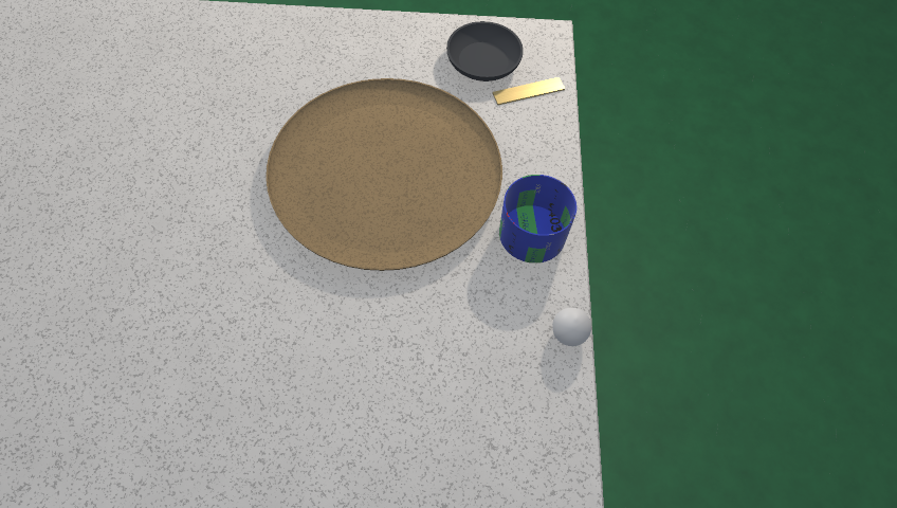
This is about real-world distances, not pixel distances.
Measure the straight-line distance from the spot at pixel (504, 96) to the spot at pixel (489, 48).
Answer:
Approximately 86 mm
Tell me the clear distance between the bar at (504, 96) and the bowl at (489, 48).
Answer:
Approximately 13 mm
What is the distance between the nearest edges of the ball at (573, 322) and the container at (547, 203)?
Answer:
Approximately 69 mm
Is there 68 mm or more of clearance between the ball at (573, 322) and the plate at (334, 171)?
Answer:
Yes
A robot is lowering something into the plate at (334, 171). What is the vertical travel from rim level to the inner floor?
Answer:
Approximately 15 mm
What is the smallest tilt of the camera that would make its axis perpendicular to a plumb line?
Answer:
Approximately 60°
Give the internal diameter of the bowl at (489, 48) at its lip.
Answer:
Approximately 93 mm
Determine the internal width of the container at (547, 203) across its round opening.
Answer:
Approximately 75 mm
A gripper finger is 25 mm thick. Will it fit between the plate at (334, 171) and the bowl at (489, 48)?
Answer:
Yes
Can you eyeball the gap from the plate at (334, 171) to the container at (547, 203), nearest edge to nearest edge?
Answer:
Approximately 12 mm
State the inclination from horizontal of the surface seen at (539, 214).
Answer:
Approximately 1°
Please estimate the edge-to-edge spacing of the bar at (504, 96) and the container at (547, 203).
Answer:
Approximately 155 mm
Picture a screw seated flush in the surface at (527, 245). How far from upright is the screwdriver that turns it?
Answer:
Approximately 89°
